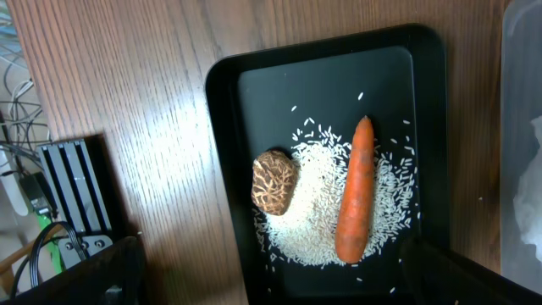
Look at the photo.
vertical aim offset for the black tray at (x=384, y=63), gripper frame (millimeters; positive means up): 37
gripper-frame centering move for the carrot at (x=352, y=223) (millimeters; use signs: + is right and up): (73, -96)
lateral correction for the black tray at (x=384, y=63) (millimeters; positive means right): 98
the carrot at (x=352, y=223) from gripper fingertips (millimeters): 176
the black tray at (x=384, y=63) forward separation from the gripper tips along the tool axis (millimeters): 178
